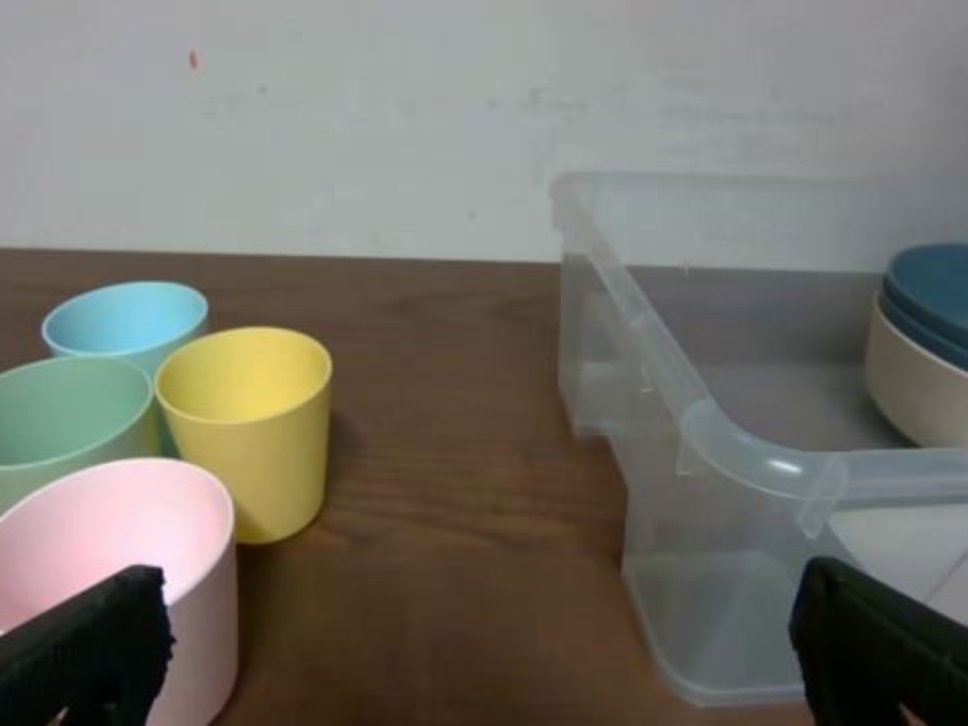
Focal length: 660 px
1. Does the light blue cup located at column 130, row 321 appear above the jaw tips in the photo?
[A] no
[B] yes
B
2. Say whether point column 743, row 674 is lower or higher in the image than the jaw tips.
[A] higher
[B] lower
B
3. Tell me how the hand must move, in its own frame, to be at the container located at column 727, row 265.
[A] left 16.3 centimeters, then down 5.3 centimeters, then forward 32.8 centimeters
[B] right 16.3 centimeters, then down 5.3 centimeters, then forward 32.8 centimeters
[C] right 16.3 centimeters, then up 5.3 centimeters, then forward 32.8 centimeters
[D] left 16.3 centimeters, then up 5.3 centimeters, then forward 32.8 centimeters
B
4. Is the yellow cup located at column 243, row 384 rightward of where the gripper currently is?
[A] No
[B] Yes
A
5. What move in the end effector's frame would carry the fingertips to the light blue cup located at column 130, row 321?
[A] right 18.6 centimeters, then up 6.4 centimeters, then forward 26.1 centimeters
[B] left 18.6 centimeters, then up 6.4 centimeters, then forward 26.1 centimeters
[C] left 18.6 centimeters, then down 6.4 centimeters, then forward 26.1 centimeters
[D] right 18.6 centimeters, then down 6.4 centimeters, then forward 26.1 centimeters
C
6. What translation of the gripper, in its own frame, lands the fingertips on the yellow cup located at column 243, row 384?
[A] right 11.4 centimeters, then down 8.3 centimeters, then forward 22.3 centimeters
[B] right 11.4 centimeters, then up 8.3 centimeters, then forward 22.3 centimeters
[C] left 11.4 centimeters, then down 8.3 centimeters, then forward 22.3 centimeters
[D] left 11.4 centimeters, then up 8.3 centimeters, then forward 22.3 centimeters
C
